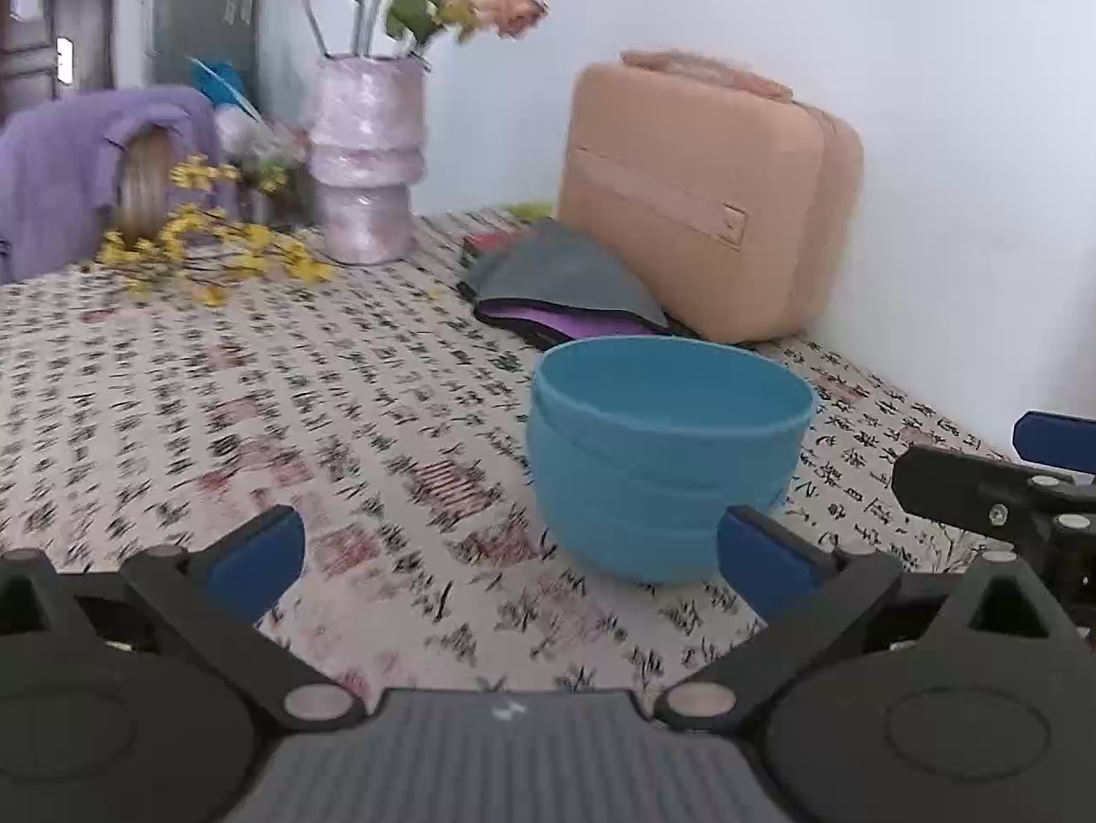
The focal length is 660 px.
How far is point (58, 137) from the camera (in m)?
0.999
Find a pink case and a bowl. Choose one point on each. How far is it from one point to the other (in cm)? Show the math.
Pink case: at (722, 188), depth ~ 53.7 cm
Bowl: at (708, 433), depth ~ 26.0 cm
Difference across the image ~ 20.1 cm
Depth difference = 53.7 - 26.0 = 27.7 cm
Straight-line distance = sqrt(difference across the image**2 + depth difference**2) = sqrt(20.1**2 + 27.7**2) = 34.2 cm
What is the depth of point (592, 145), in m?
0.675
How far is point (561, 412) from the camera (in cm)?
28.9
